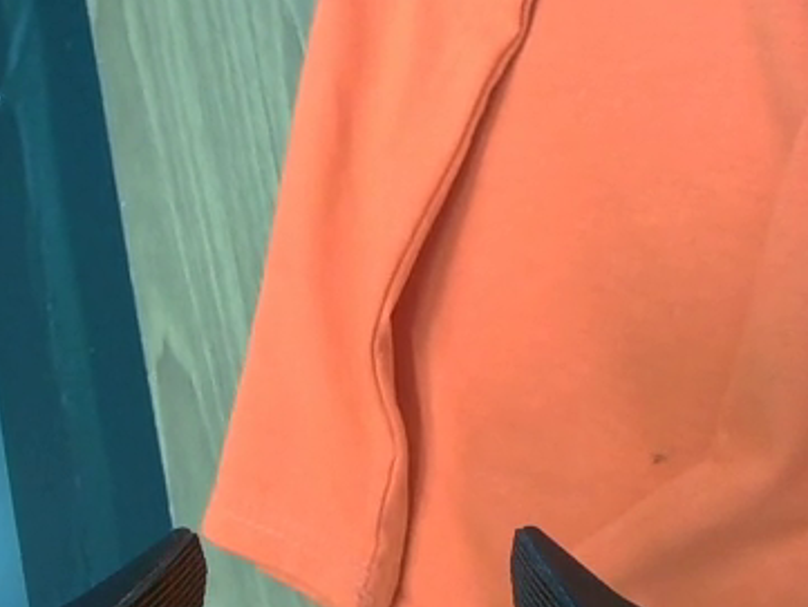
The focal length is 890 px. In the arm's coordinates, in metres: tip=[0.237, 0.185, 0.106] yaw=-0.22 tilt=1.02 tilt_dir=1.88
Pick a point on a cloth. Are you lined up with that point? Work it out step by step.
Cloth: pixel (681, 260)
Where the gripper would land, going straight down: (601, 498)
Error right in the picture ≈ 0.021 m
Error up in the picture ≈ 0.056 m
Picture right, in the arm's axes = (cos(yaw), sin(yaw)) = (cos(-0.22), sin(-0.22)) = (0.976, -0.218)
Picture up, in the arm's axes = (-sin(yaw), cos(yaw)) = (0.218, 0.976)
Move = error right · picture right + error up · picture up = 0.021 · (0.976, -0.218) + 0.056 · (0.218, 0.976) = (0.033, 0.050) m
New position = tip + move = (0.237, 0.185) + (0.033, 0.050) = (0.270, 0.235) m
Length of the move = √(0.033² + 0.050²) = 0.060 m
Lined up (within 0.02 m)? 0.060 ≥ 0.02, so no
